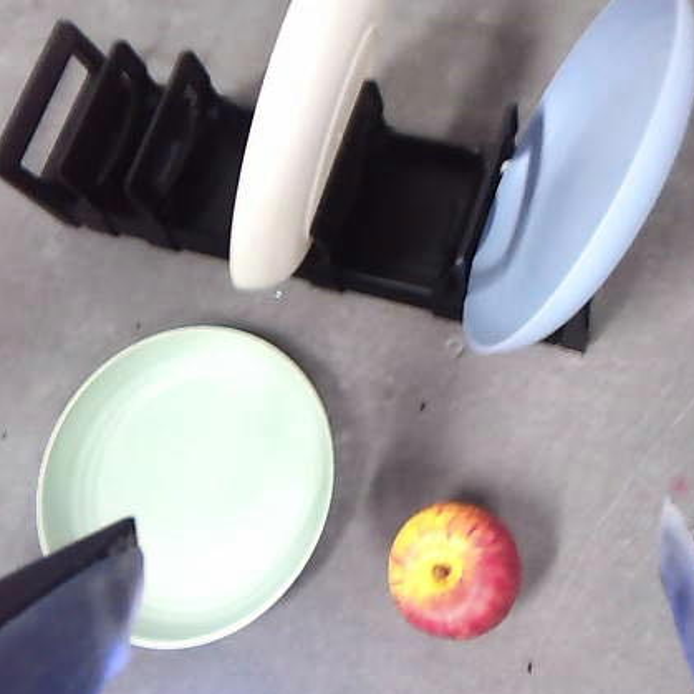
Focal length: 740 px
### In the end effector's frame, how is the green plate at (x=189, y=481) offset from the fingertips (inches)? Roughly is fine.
6 in to the left; 6 in down; 13 in forward.

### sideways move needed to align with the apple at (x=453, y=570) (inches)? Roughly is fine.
1 in to the right.

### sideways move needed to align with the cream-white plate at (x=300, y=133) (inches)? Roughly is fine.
2 in to the left.

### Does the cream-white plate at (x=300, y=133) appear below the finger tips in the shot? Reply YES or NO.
NO.

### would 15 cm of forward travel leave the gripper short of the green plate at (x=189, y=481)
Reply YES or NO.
YES.

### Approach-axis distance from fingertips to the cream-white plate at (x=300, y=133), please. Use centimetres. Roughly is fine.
24 cm.

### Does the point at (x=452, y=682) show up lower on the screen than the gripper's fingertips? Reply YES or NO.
YES.

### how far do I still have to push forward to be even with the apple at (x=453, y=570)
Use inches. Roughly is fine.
8 in.

